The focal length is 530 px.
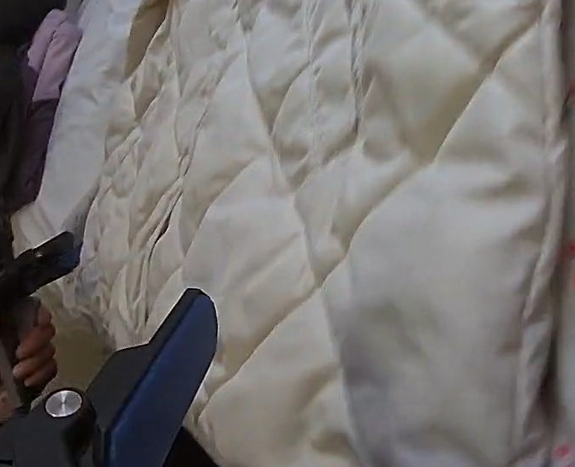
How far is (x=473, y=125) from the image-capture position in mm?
148

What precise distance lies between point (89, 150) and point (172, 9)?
290 mm

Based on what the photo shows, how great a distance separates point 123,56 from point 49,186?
0.223m

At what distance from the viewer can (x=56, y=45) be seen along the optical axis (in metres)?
0.768

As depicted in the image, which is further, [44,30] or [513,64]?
[44,30]

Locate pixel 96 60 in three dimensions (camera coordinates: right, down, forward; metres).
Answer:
(-0.306, -0.253, 0.751)

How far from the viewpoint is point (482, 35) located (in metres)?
0.149

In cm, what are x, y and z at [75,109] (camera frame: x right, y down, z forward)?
(-33.1, -17.5, 74.8)

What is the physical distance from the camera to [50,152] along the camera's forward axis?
29.16 inches

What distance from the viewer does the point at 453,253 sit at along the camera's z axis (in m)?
0.148

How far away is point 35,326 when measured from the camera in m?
0.510

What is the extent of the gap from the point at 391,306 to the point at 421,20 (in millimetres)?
102

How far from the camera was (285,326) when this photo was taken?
0.735 feet

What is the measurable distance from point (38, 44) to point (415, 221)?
2.662 feet

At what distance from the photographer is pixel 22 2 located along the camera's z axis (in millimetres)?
744

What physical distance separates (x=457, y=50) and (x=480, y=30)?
1.1 centimetres

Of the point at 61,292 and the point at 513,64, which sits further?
the point at 61,292

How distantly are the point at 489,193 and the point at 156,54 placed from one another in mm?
467

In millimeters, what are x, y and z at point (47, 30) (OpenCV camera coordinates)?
(-420, -316, 777)

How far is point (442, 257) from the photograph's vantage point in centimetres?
15.1
